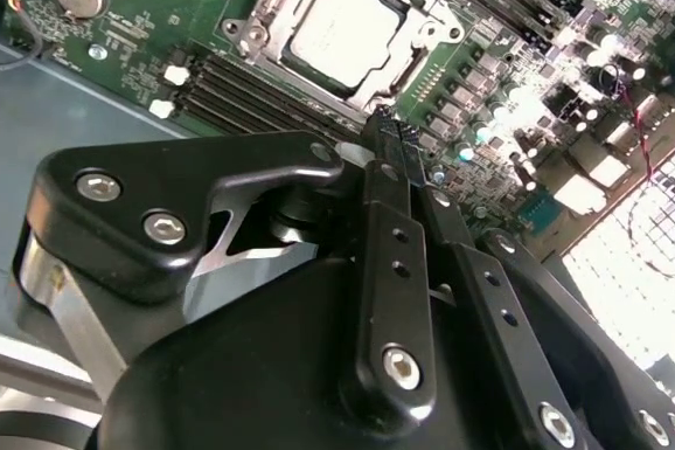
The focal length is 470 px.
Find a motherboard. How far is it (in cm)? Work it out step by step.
Pixel: (492, 16)
Edges: (60, 62), (661, 62)
Span in pixels = 661 - 60 = 601 px
True span ≈ 30.8 cm
Distance from the camera = focal length * true span / span in pixels = 470 * 30.8 / 601 = 24.1 cm
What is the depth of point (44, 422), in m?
0.260
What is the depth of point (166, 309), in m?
0.071
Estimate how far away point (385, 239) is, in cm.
8.8
